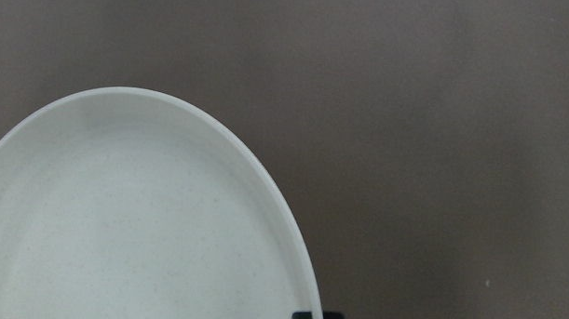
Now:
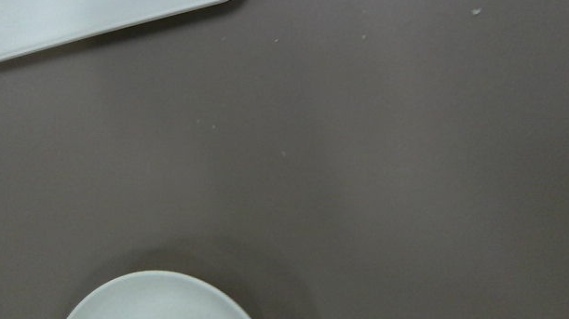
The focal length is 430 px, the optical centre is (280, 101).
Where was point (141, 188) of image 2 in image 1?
[120, 7]
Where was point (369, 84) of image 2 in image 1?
out of view
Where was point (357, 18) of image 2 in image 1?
out of view
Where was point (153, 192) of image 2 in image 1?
[138, 13]
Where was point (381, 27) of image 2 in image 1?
out of view
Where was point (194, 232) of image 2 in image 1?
[195, 77]
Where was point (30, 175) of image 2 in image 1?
out of view
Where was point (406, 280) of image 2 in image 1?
[544, 176]
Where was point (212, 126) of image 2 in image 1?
out of view
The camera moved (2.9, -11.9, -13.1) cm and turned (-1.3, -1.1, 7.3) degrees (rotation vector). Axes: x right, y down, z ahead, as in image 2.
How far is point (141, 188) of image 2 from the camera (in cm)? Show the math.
Same point in image 1: (120, 7)
Lens distortion: small
Corrected for the turn = (120, 7) rotated by (1.3, 1.1, -7.3) degrees = (117, 18)
Disparity in y = 18 − 188 = -170 px
Pixels from centre = 18 − 101 = -83 px
Depth = (focal length × move down − pixels from centre × move ahead) ÷ disparity = (430 × (-11.9) − (-83) × (-13.1)) ÷ (-170) = (-5117 − 1087.3) ÷ (-170) = -6204.3 ÷ (-170) = 36.5 cm
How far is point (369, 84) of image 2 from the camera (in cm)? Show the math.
Same point in image 1: out of view, so can't triangulate
Depth by eye ≈ 33.6 cm
